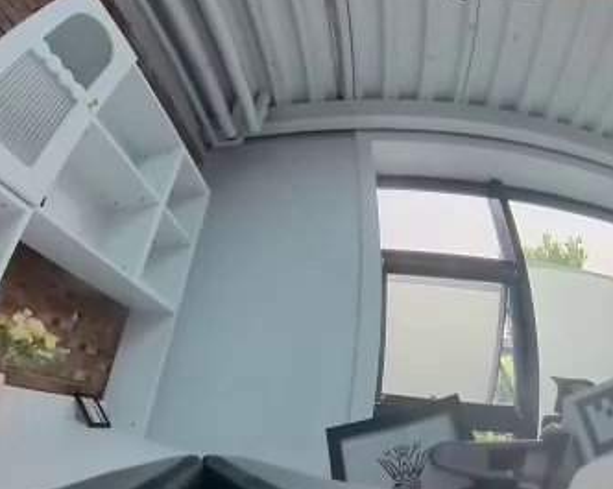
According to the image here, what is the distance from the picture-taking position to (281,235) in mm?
1536

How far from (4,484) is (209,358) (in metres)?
1.057

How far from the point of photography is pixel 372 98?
1.990 metres

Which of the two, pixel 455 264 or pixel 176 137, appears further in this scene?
pixel 455 264

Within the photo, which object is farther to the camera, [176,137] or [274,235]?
[274,235]

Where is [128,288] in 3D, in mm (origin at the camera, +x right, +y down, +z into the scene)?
(-576, 128, 775)

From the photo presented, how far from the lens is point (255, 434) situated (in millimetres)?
980

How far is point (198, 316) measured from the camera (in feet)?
4.239

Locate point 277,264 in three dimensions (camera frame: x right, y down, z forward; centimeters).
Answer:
(-14.2, 10.1, 143.6)

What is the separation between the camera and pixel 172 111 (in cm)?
152.7

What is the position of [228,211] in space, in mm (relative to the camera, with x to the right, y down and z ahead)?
(-459, -212, 1662)

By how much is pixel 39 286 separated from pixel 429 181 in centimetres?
234.1

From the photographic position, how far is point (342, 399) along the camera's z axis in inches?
42.11

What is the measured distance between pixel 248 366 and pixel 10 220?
1.062 meters

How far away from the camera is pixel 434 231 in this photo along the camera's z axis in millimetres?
1930

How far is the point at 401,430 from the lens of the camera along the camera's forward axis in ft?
0.905

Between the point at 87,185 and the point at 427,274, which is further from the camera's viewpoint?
the point at 427,274

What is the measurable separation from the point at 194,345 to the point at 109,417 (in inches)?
21.24

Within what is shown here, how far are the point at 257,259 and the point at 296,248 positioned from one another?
0.684 feet

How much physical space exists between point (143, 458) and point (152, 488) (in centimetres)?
76.5

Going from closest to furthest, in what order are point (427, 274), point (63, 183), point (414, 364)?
point (63, 183) < point (414, 364) < point (427, 274)

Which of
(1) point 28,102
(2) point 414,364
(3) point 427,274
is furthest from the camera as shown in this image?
(3) point 427,274

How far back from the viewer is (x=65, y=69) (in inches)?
18.51
